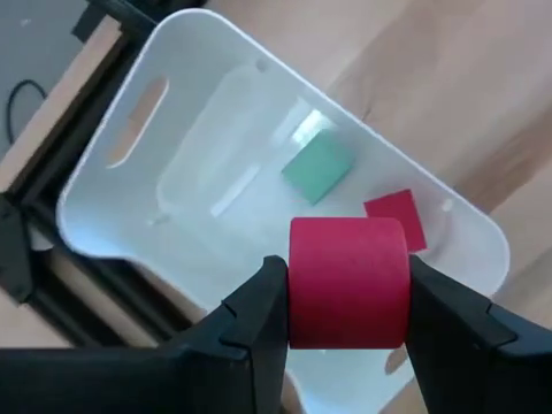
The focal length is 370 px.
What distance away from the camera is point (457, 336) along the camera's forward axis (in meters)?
0.065

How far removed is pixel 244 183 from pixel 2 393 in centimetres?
22.6

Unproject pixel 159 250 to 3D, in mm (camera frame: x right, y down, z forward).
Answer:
(-75, 28, 248)

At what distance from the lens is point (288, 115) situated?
0.248 metres

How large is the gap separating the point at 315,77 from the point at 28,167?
0.203 meters

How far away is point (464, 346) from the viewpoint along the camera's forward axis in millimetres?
63

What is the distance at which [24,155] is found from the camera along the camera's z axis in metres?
0.278

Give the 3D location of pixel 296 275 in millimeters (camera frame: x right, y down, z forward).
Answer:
(5, 16, 87)

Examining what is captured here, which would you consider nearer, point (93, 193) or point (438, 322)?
point (438, 322)

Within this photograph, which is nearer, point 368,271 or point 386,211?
point 368,271

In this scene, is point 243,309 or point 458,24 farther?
point 458,24

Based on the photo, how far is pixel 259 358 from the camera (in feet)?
0.215

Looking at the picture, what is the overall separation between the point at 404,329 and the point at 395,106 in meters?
0.179

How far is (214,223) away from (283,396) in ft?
0.479

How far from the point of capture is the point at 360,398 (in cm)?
19.3

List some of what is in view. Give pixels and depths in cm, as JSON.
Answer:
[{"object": "red block", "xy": [349, 282], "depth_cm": 8.5}, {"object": "green block", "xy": [317, 169], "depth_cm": 24.6}, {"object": "white tray", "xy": [143, 173], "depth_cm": 25.0}]

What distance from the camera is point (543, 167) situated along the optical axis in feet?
0.722

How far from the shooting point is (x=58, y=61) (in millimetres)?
301
